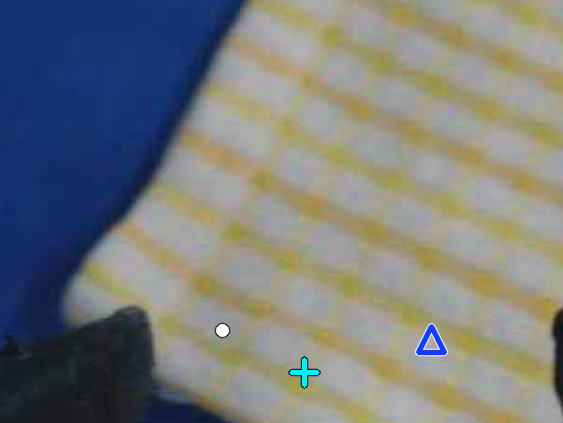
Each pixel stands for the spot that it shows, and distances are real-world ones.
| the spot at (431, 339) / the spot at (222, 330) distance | 43 millimetres. |
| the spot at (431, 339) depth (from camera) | 243 millimetres. |
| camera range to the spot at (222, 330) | 237 millimetres. |
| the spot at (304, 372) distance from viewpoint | 235 millimetres. |
